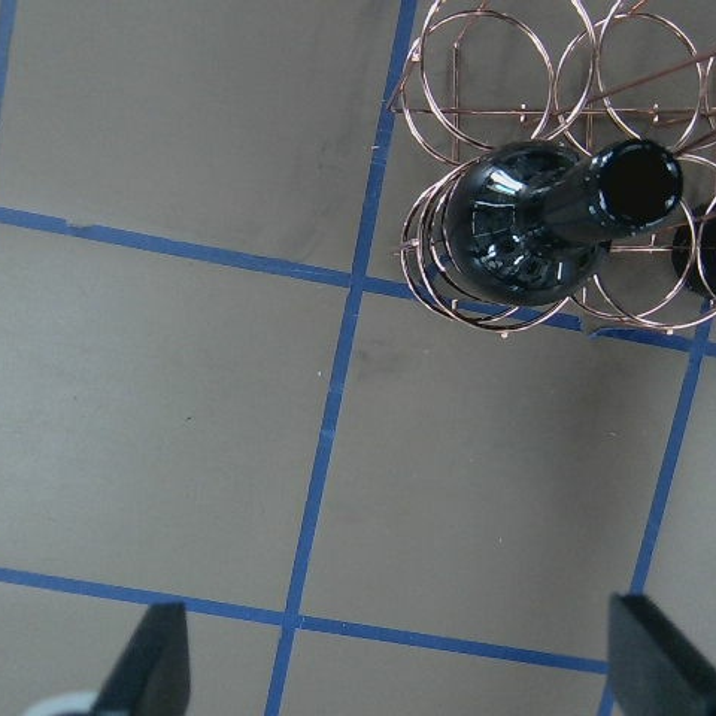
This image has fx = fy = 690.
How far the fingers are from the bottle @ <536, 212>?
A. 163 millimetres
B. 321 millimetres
A. 163 millimetres
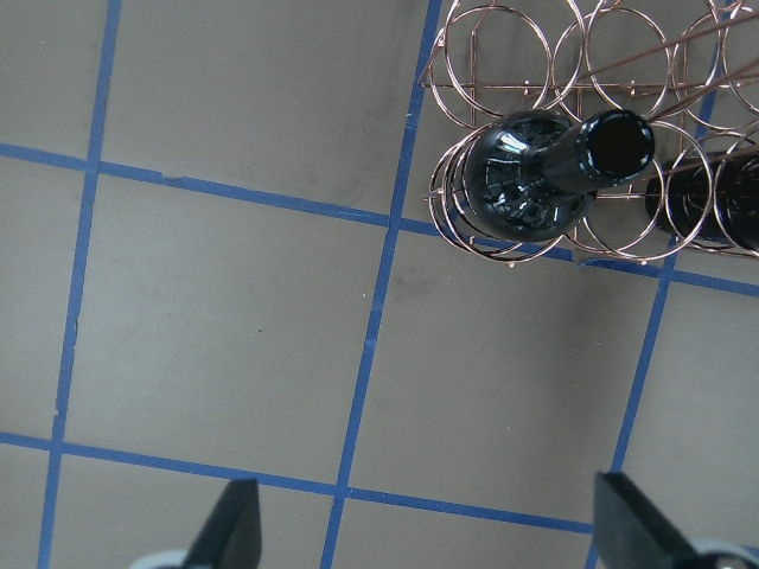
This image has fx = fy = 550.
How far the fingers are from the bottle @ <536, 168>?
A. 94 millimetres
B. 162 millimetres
B. 162 millimetres
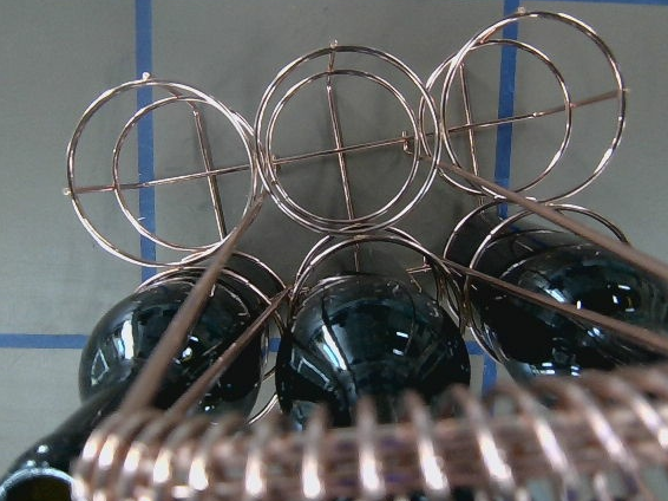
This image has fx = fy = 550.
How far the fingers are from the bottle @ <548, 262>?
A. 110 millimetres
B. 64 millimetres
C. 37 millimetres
A. 110 millimetres
